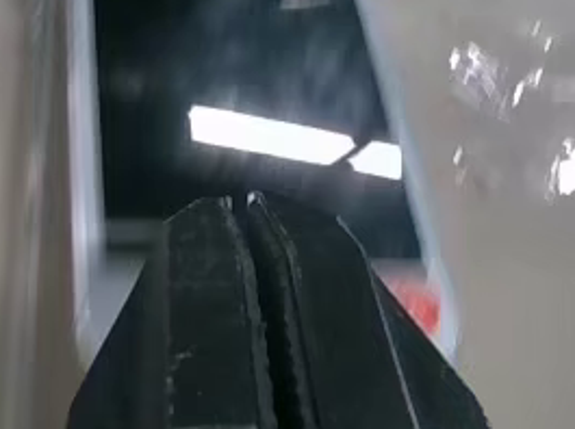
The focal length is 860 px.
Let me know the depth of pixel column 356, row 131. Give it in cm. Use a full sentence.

From where the picture was taken, pixel column 356, row 131 is about 14.2 cm away.

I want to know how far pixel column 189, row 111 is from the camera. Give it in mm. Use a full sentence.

The estimated depth of pixel column 189, row 111 from the camera is 134 mm.

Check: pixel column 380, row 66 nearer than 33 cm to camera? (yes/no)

Yes.

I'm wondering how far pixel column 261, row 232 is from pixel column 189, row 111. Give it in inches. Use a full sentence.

The Euclidean distance from pixel column 189, row 111 to pixel column 261, row 232 measures 2.2 in.

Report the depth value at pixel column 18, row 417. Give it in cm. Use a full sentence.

The camera is separated from pixel column 18, row 417 by 11.2 cm.

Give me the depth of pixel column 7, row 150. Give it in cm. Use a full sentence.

Pixel column 7, row 150 sits 13.5 cm from the camera.

